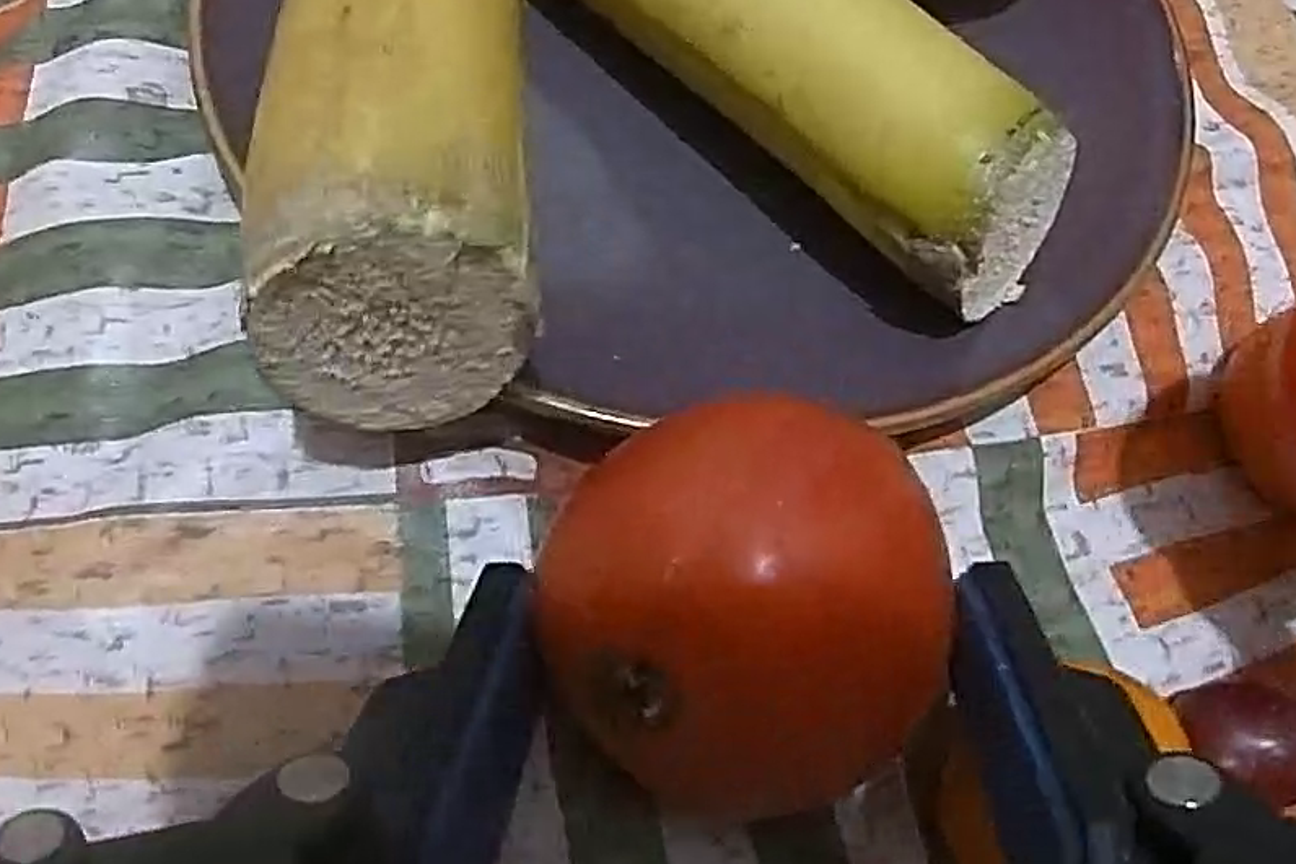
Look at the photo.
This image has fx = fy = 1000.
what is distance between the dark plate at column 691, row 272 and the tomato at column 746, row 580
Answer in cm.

7cm

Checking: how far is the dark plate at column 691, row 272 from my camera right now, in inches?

6in

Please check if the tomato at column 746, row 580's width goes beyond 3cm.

Yes

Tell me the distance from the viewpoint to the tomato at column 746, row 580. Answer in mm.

96mm

